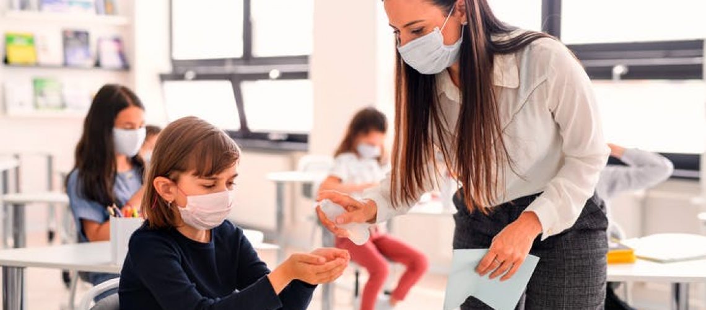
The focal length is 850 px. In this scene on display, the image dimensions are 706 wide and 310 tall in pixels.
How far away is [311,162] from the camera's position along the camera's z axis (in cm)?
496

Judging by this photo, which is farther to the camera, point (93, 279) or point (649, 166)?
point (649, 166)

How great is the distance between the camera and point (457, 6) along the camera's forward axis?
1.56m

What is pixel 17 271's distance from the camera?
222 cm

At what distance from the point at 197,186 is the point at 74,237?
2.69 metres

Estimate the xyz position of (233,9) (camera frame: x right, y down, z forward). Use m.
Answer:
(-0.94, -1.14, 6.65)

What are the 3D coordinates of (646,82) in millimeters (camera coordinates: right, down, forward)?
(1469, -364, 4234)

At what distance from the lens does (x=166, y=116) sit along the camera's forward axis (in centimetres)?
721

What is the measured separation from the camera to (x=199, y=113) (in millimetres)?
6988

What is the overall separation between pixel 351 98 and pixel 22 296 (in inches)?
127

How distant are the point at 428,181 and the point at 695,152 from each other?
2.86m

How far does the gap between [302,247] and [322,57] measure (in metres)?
1.33

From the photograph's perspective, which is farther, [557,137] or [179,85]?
[179,85]

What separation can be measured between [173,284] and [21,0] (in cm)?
548

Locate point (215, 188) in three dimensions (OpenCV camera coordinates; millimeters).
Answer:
(-278, 68, 1716)

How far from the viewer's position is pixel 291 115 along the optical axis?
246 inches

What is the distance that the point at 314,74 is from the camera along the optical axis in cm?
553

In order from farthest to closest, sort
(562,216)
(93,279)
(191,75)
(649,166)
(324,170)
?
(191,75)
(324,170)
(649,166)
(93,279)
(562,216)

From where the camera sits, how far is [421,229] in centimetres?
516

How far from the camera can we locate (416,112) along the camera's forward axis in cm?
167

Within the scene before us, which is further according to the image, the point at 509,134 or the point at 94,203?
the point at 94,203

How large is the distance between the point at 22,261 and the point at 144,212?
620 mm

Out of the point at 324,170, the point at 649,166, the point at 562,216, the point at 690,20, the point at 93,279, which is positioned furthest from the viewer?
the point at 324,170
